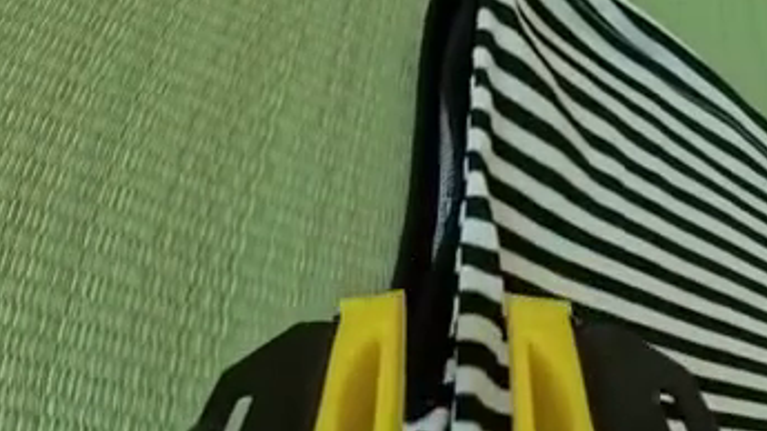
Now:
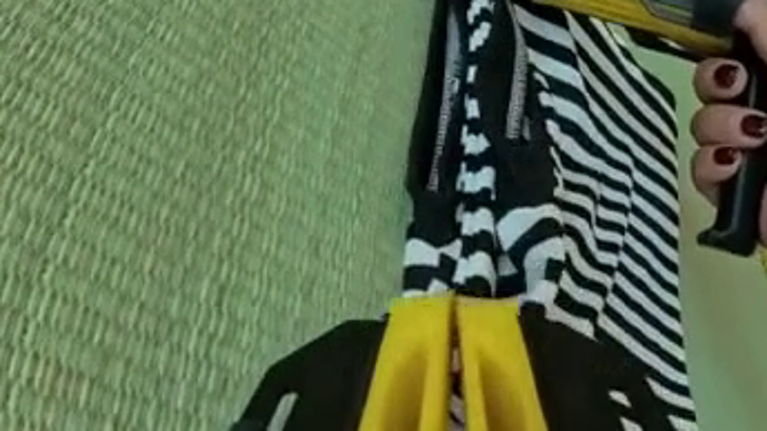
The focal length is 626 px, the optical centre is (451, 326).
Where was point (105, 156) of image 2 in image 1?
out of view
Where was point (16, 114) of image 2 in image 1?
out of view
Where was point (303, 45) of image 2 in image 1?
[256, 227]
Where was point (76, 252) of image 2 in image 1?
out of view
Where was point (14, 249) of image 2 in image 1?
out of view
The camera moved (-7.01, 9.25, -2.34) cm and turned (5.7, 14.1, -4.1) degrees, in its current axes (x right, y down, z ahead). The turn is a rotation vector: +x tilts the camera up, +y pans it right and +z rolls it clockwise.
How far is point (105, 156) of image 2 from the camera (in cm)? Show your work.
In image 1: out of view, so can't triangulate
Depth ≈ 16.5 cm
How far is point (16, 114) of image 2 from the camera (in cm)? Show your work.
In image 1: out of view, so can't triangulate
Depth ≈ 14.3 cm
